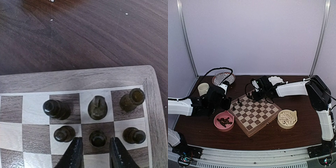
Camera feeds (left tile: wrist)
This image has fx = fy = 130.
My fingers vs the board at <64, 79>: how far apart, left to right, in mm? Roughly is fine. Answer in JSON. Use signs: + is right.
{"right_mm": -32}
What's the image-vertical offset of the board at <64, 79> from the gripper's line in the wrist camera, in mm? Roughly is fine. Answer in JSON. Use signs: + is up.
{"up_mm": 26}
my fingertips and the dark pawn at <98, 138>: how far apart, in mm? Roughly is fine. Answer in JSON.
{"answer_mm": 7}
